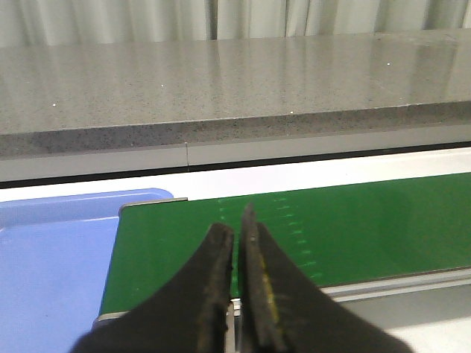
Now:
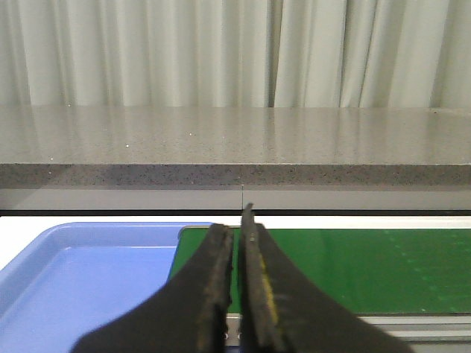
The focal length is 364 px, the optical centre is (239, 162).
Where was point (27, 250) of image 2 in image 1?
out of view
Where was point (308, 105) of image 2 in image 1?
[253, 35]
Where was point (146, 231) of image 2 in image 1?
[86, 205]
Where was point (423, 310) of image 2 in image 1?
[355, 279]
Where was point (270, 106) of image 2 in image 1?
[213, 38]
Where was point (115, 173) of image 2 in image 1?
[43, 142]
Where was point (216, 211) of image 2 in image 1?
[161, 170]
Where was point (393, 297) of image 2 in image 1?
[329, 266]
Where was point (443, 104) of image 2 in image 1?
[387, 27]
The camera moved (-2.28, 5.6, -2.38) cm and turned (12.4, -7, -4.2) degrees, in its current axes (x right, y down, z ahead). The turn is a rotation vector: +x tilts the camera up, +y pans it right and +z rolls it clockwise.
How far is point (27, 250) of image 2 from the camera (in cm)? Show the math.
Same point in image 1: out of view, so can't triangulate
Estimated depth ≈ 46.5 cm
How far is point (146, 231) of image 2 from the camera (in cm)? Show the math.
Same point in image 1: (86, 205)
Lens distortion: small
Without the rotation = (86, 205) rotated by (-12.4, 7, 4.2) degrees = (125, 274)
Shift in y = 274 − 231 = 43 px
Pixels from centre = 274 − 162 = 112 px
Depth = (focal length × move down − pixels from centre × move ahead) ÷ shift = (364 × 5.6 − 112 × (-2.38)) ÷ 43 = (2038.4 − (-266.56)) ÷ 43 = 2304.96 ÷ 43 = 53.6 cm
